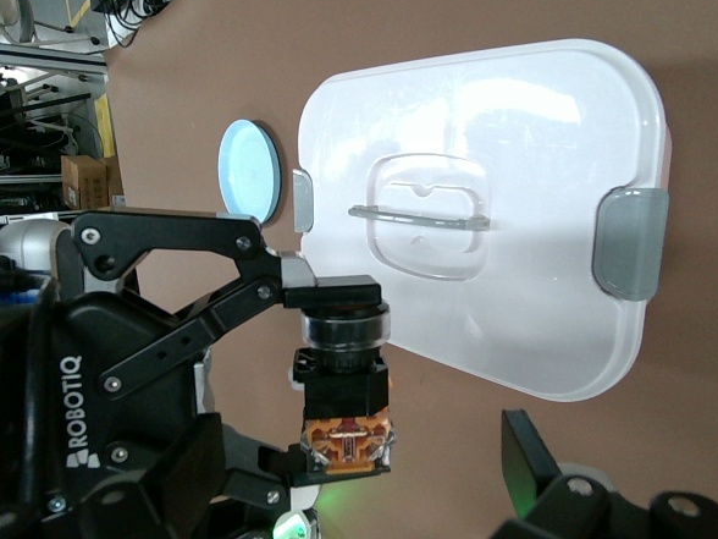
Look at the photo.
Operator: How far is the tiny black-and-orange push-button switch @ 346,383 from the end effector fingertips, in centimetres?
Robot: 2.1 centimeters
